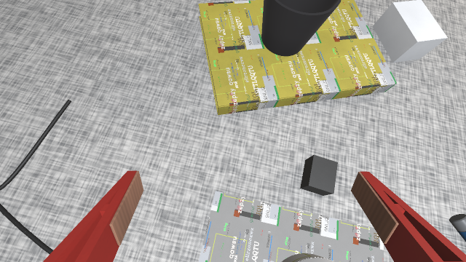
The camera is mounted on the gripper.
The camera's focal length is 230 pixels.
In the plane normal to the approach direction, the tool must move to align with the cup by 6.1 cm to the right and 4.1 cm up.
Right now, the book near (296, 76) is 22.6 cm from the gripper tips.
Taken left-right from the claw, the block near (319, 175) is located 8.8 cm to the right.
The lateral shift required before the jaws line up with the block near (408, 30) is 24.1 cm to the right.
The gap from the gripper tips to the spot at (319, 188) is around 16.9 cm.
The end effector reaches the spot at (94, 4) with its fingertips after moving 20.4 cm to the left, 5.5 cm up and 31.0 cm forward.
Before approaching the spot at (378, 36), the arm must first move 23.1 cm to the right and 1.1 cm up.
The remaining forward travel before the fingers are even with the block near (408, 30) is 26.2 cm.
